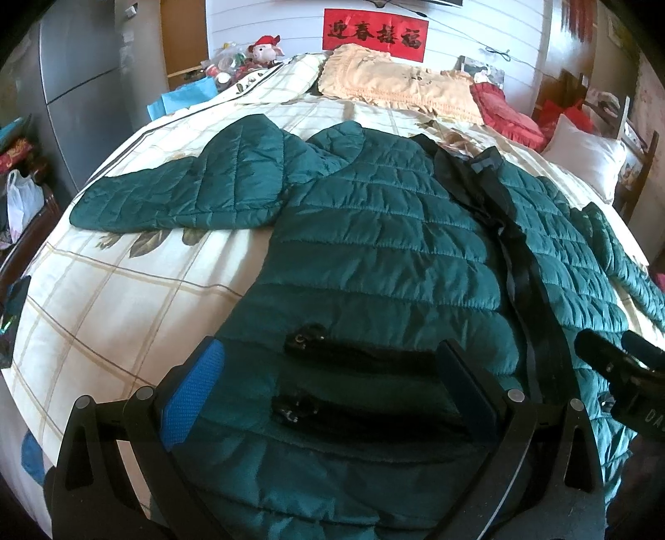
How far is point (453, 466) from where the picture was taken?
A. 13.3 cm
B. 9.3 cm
B. 9.3 cm
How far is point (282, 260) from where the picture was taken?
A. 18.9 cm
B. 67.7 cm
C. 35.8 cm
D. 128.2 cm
A. 18.9 cm
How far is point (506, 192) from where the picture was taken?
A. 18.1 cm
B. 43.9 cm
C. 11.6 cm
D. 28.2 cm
D. 28.2 cm
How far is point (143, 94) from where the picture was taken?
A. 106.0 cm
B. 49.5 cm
A. 106.0 cm
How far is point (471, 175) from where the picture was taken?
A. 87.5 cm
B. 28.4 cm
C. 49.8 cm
B. 28.4 cm
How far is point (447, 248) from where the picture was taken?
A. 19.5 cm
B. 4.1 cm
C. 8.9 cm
A. 19.5 cm
